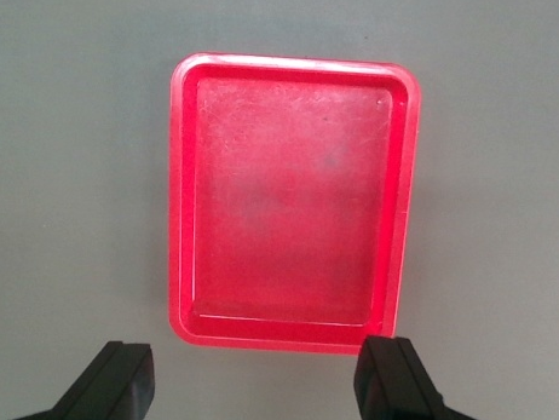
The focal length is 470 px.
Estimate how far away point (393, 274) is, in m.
0.53
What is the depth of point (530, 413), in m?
0.59
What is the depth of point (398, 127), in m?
0.51
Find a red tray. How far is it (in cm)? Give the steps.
Position in the image: (292, 150)
Opposite edges: (280, 348), (297, 60)
Span in the image = √((297 − 280)² + (348 − 60)²) = 289 px
True span ≈ 33.0 cm
Distance from the camera = focal length × true span / span in the image = 470 × 33.0 / 289 = 53.7 cm
